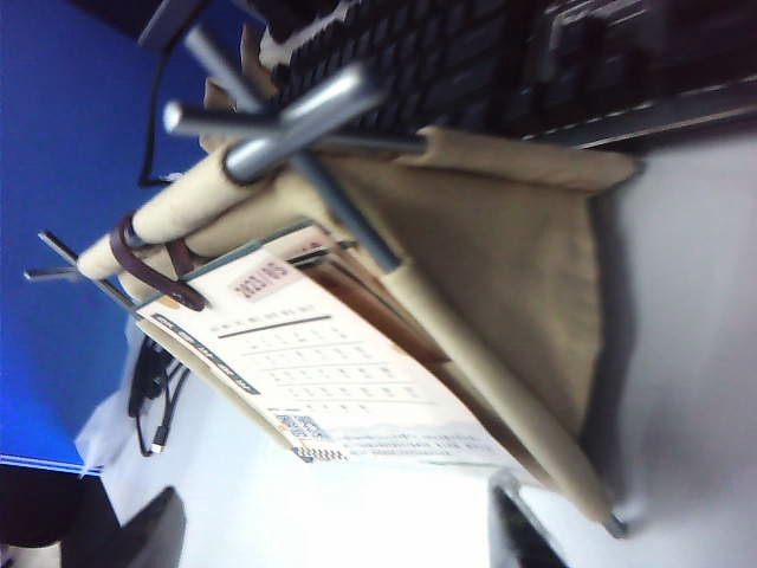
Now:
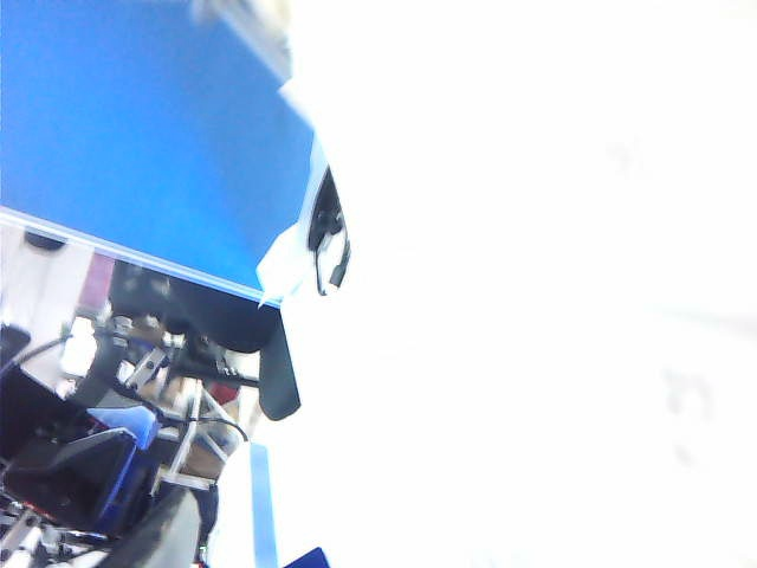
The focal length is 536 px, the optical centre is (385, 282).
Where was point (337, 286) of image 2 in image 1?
[162, 447]
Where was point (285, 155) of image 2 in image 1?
[99, 332]
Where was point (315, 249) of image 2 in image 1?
[135, 414]
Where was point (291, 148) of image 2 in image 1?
[104, 325]
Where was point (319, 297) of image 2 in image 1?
[144, 458]
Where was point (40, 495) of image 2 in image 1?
out of view
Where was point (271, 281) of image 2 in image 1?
[90, 452]
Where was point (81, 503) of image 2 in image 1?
out of view
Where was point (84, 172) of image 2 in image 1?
out of view
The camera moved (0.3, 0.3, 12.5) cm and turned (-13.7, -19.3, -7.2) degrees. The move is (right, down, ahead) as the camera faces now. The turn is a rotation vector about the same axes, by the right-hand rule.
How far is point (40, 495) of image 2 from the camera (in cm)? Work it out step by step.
Same point in image 1: out of view, so can't triangulate
Depth ≈ 30.7 cm
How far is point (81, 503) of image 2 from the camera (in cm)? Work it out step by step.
Same point in image 1: out of view, so can't triangulate
Depth ≈ 31.5 cm
